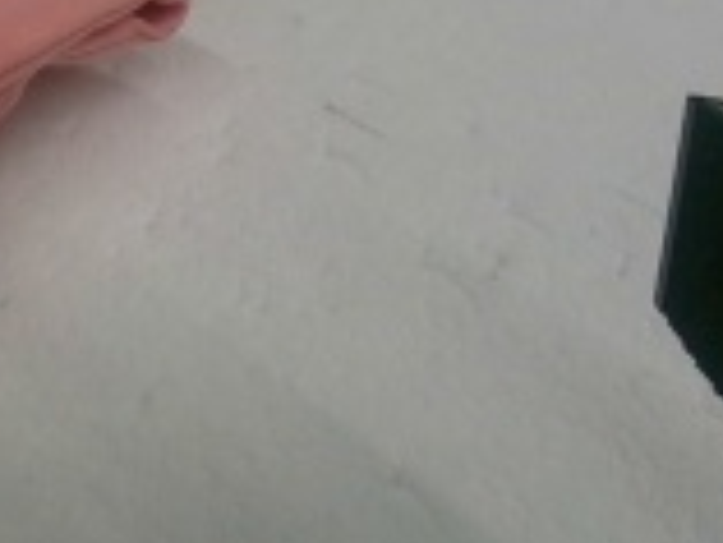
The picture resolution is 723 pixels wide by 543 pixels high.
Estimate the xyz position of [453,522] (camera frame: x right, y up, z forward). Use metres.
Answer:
(0.012, -0.033, 0.142)

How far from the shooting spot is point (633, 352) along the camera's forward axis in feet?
0.533

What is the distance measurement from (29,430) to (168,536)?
0.026 metres

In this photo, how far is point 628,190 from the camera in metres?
0.184

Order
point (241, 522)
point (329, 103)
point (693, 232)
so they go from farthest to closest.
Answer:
point (329, 103) → point (241, 522) → point (693, 232)

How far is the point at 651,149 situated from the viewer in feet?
0.628

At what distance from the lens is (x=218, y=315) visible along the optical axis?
0.519 ft

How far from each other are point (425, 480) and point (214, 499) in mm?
29

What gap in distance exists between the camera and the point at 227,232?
16.9 cm

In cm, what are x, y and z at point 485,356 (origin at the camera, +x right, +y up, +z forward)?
(1.8, -1.3, 15.9)

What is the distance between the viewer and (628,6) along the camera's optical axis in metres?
0.219

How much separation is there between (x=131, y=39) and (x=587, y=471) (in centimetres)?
10.7

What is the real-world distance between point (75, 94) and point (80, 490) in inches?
3.23

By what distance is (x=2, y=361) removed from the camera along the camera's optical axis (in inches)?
5.83

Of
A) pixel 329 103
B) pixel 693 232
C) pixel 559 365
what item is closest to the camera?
pixel 693 232

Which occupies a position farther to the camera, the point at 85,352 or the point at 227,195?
the point at 227,195

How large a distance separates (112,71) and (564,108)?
0.088 metres

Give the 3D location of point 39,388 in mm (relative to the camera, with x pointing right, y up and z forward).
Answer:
(-48, -18, 146)

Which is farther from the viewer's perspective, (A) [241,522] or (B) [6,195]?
(B) [6,195]

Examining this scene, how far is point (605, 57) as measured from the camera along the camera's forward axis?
207 millimetres

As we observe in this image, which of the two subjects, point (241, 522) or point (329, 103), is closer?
point (241, 522)

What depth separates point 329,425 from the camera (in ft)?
0.487
